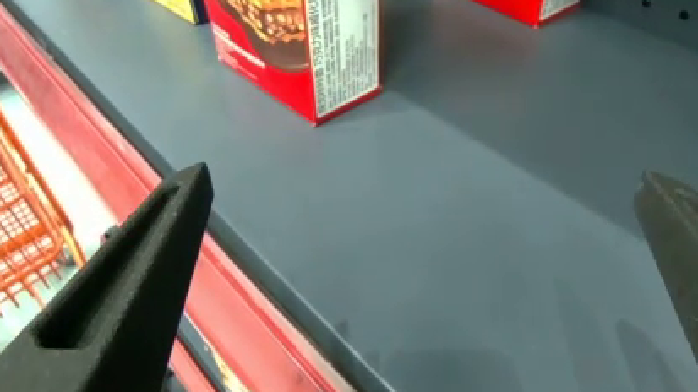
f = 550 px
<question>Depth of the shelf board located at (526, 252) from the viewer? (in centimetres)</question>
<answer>~23.3 cm.</answer>
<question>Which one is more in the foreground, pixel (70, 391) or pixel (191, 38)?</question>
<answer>Pixel (70, 391).</answer>
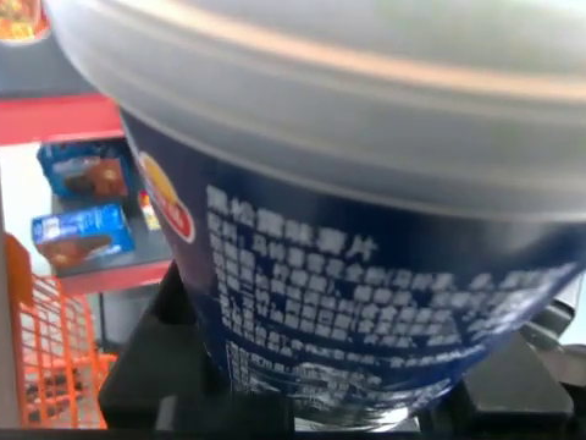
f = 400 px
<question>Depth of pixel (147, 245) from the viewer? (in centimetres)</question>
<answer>~72.6 cm.</answer>
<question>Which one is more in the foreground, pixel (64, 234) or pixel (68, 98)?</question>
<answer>Pixel (68, 98).</answer>
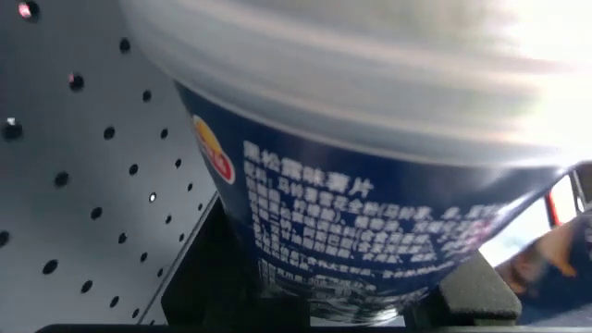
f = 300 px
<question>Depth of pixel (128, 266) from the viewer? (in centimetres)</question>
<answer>~16.8 cm.</answer>
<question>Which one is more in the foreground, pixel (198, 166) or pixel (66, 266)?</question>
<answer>Pixel (66, 266).</answer>
